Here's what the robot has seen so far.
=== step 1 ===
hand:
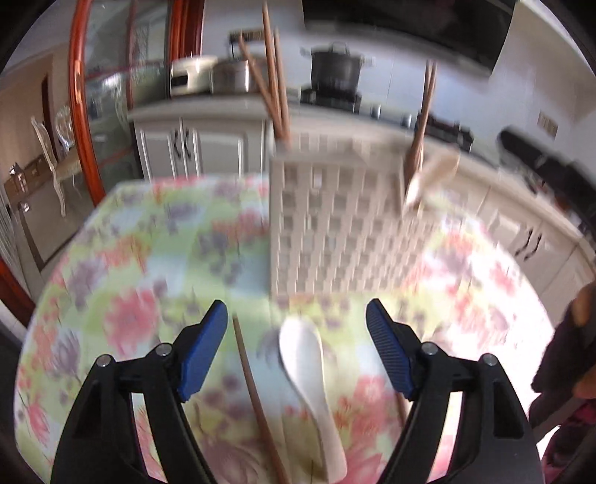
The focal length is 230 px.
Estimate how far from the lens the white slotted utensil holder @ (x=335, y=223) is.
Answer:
162mm
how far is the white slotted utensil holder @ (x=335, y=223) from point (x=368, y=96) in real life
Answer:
1123mm
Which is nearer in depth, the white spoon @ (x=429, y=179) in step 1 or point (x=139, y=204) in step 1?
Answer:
the white spoon @ (x=429, y=179) in step 1
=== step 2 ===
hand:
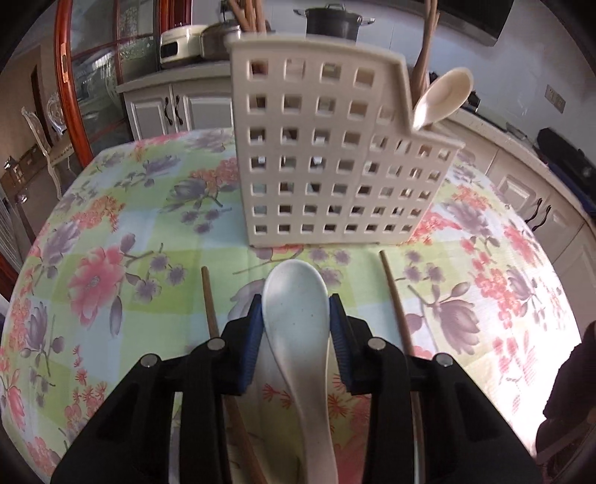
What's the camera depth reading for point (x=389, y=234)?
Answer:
182mm
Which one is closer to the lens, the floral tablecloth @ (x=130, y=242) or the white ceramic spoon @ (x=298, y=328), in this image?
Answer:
the white ceramic spoon
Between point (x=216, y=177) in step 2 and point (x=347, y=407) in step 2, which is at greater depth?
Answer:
point (x=216, y=177) in step 2
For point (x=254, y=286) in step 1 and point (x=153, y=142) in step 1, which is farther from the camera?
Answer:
point (x=153, y=142) in step 1
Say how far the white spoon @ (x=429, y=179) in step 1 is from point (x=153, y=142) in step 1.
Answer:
1127mm
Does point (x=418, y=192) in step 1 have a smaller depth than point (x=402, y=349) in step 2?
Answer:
nope
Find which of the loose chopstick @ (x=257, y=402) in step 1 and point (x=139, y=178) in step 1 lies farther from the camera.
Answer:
point (x=139, y=178) in step 1
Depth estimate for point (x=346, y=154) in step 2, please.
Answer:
122mm
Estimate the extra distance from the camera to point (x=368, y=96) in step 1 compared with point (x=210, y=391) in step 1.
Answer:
799mm
